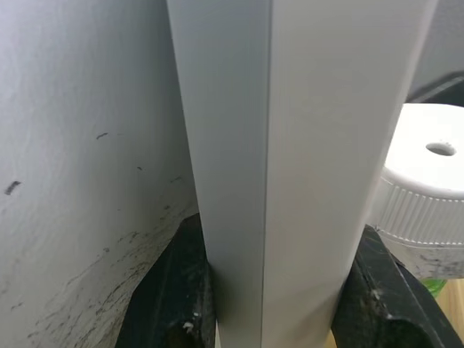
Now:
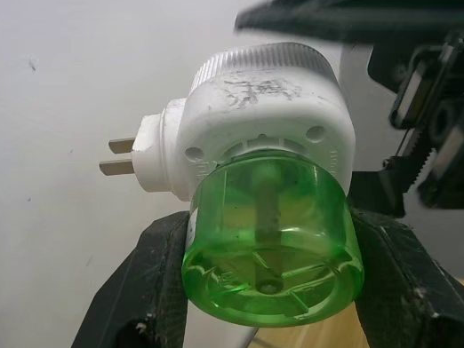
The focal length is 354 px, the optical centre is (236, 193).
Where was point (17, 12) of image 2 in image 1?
out of view
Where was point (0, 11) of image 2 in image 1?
out of view
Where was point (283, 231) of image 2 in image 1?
out of view
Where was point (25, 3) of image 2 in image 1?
out of view
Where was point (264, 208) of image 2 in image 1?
out of view
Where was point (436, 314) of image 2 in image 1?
on the gripper
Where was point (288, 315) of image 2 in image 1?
out of view
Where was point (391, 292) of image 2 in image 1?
on the gripper
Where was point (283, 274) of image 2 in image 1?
out of view
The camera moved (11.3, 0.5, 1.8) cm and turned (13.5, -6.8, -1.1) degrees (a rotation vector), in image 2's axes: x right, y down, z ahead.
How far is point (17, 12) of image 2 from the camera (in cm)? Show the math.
In image 1: out of view, so can't triangulate
Depth ≈ 17.7 cm
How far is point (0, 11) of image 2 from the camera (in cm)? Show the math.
In image 1: out of view, so can't triangulate
Depth ≈ 17.0 cm
